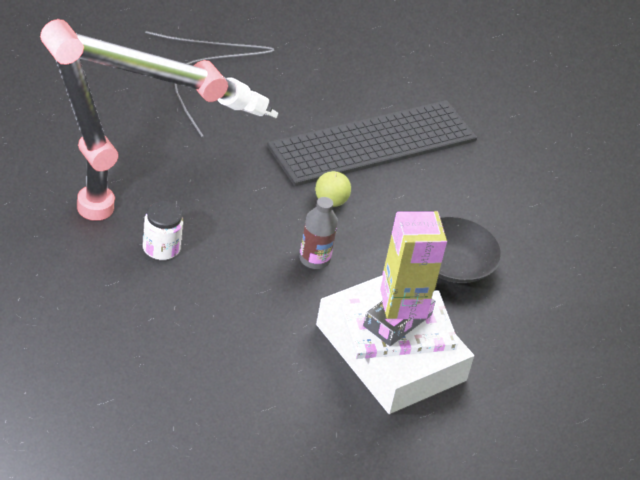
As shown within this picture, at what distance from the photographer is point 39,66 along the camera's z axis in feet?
11.17

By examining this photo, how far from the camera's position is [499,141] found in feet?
11.24

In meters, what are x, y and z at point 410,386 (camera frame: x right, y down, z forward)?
(0.159, 0.257, 2.822)

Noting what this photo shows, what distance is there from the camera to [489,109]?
3.50m

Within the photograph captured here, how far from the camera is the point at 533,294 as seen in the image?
3.11 m

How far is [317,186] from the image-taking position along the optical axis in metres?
3.19

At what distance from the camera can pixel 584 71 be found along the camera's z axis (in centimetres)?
364.5

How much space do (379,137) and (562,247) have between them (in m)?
0.45

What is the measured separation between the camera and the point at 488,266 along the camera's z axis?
312.0 centimetres

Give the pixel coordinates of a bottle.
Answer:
(319, 235)

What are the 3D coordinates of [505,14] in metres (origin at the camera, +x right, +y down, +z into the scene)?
(0.434, -0.527, 3.763)

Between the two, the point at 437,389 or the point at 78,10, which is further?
the point at 78,10

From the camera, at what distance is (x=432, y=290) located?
2.80 m

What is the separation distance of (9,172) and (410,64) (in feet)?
3.11

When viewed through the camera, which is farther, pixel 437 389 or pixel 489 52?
pixel 489 52

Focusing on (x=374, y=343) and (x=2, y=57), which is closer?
(x=374, y=343)

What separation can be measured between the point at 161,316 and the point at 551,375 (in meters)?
0.72

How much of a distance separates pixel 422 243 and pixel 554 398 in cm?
43.5
